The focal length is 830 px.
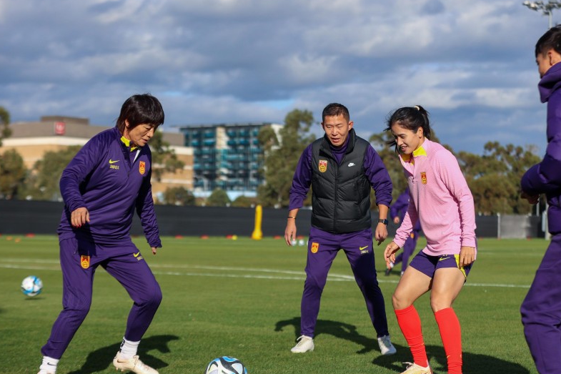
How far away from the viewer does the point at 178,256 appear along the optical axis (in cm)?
2547

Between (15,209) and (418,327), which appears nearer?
(418,327)

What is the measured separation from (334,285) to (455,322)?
9240 millimetres

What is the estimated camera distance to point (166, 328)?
9.61 m

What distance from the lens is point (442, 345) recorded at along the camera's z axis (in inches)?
328

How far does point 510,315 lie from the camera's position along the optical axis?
10780 millimetres

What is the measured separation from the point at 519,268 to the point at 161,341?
14703mm

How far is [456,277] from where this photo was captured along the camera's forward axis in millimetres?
6120

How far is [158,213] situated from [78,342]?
35.3 metres

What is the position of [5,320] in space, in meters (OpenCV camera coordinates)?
(-3.37, 1.64, 10.26)

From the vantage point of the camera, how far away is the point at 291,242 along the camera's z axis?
8149 mm

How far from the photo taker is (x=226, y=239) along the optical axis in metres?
41.5

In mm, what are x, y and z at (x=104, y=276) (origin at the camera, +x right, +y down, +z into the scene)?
(-3674, 1869, 17456)

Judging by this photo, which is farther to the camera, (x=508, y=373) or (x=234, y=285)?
(x=234, y=285)

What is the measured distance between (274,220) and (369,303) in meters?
38.6

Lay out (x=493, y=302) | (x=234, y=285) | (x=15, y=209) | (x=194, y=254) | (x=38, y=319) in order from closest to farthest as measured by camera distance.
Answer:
(x=38, y=319) → (x=493, y=302) → (x=234, y=285) → (x=194, y=254) → (x=15, y=209)

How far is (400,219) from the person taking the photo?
21.4m

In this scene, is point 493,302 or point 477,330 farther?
point 493,302

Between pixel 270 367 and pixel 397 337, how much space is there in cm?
231

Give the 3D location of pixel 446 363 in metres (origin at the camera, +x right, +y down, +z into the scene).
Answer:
(1.47, 1.56, 7.31)

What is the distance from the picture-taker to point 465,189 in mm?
6131

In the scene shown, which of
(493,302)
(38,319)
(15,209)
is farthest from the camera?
(15,209)

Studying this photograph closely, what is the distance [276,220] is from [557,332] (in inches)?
1649
